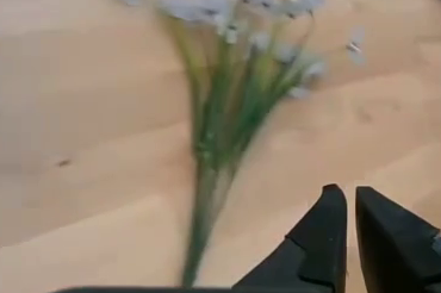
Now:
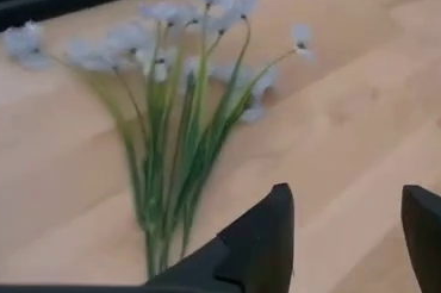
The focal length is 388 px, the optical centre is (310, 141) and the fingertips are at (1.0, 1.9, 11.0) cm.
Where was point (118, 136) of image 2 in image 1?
[186, 78]
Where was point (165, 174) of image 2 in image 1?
[222, 118]
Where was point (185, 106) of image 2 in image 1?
[247, 69]
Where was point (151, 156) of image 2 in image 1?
[214, 101]
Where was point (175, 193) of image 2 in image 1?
[229, 136]
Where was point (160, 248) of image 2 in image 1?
[210, 175]
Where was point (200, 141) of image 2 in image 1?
[259, 99]
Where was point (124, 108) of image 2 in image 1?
[196, 57]
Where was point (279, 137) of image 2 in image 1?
[316, 118]
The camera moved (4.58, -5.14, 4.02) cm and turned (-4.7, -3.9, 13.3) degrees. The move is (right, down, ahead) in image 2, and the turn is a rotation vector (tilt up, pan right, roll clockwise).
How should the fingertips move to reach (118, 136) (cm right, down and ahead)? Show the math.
Same point in image 1: (186, 78)
Lens distortion: small
With the camera's turn undone = (186, 78) rotated by (4.7, 3.9, -13.3) degrees = (198, 74)
Parallax in x = 198 − 118 = 80 px
Pixels from centre = 198 − 310 = -112 px
Depth = (focal length × move right − pixels from centre × move ahead) / parallax = (388 × 4.58 − (-112) × 4.02) / 80 = (1777.04 − (-450.24)) / 80 = 2227.28 / 80 = 27.8 cm
Right of the camera = (x − centre x) × depth / focal length = (118 − 310) × 27.8 / 388 = -13.8 cm
Down from the camera = (y − centre y) × depth / focal length = (136 − 141) × 27.8 / 388 = -0.4 cm
From the fingertips = (right, down, depth) − fingertips = (-13.8, -0.4, 27.8) − (1.0, 1.9, 11.0) = (-14.8, -2.3, 16.8) cm
Between the fingers? no
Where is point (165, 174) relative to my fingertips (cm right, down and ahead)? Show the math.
Same point in image 1: (222, 118)
Lens distortion: small
With the camera's turn undone = (222, 118) rotated by (4.7, 3.9, -13.3) degrees = (242, 104)
Parallax in x = 242 − 165 = 77 px
Pixels from centre = 242 − 310 = -68 px
Depth = (focal length × move right − pixels from centre × move ahead) / parallax = (388 × 4.58 − (-68) × 4.02) / 77 = (1777.04 − (-273.36)) / 77 = 2050.4 / 77 = 26.6 cm
Right of the camera = (x − centre x) × depth / focal length = (165 − 310) × 26.6 / 388 = -9.9 cm
Down from the camera = (y − centre y) × depth / focal length = (174 − 141) × 26.6 / 388 = 2.3 cm
From the fingertips = (right, down, depth) − fingertips = (-9.9, 2.3, 26.6) − (1.0, 1.9, 11.0) = (-10.9, 0.4, 15.6) cm
Between the fingers? no
